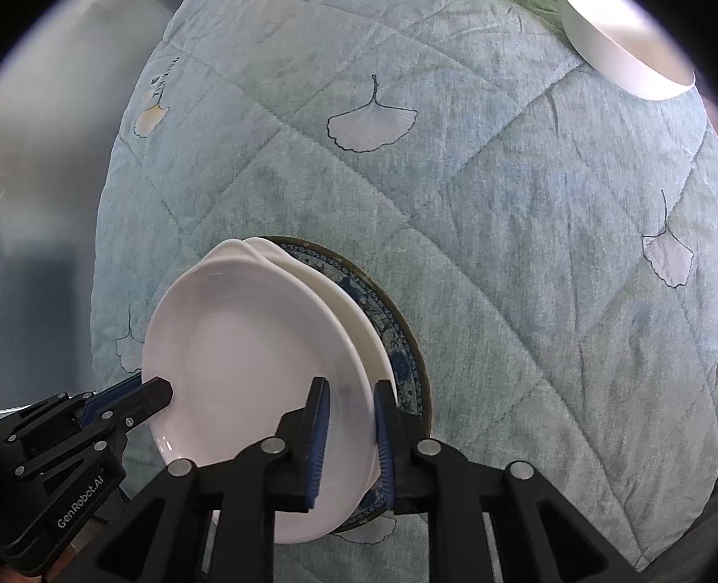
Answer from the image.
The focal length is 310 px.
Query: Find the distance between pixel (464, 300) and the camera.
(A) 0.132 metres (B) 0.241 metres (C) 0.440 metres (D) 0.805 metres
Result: (A)
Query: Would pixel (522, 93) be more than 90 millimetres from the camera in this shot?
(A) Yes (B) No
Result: (A)
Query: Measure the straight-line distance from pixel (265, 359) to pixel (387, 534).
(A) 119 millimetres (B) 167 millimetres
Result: (A)
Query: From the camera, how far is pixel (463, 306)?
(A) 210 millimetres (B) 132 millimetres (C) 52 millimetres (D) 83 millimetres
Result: (B)
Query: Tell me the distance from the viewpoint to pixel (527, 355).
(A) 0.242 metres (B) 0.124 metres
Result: (B)
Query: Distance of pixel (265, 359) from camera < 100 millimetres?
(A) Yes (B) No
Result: (B)
